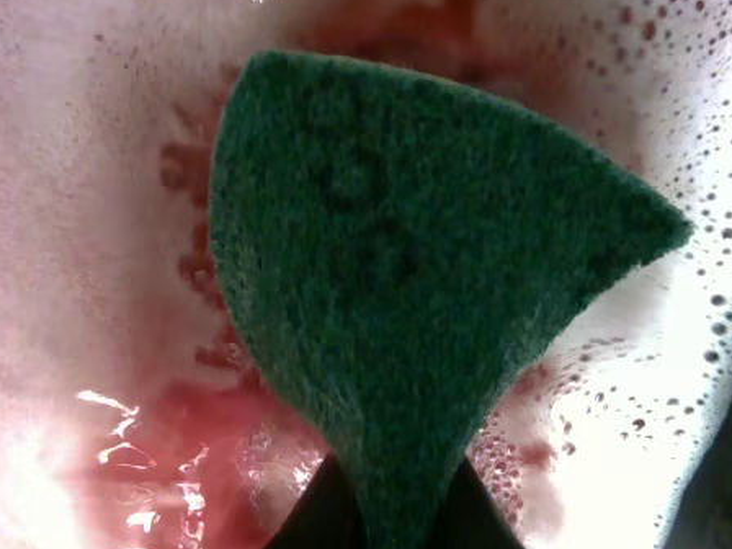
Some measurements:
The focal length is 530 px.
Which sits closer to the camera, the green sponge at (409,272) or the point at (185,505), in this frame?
The green sponge at (409,272)
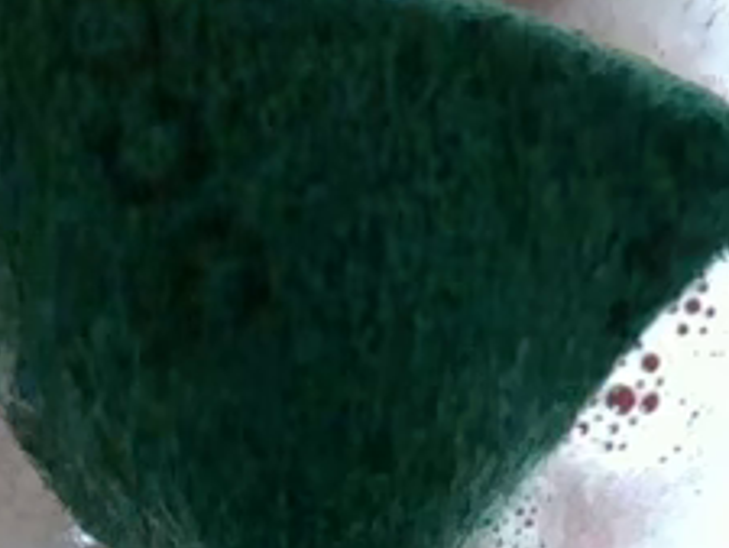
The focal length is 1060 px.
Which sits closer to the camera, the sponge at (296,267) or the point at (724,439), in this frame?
The sponge at (296,267)
